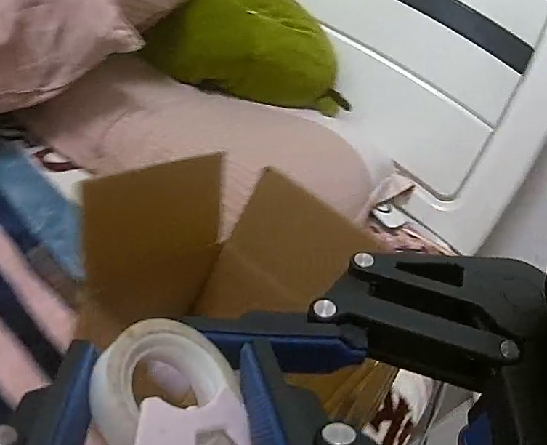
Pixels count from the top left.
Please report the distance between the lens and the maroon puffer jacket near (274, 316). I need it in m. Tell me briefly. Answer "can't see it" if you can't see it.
can't see it
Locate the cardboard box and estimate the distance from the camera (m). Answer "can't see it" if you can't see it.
(171, 246), 0.298 metres
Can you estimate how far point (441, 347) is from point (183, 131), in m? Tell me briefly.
Straight line: 0.481 metres.
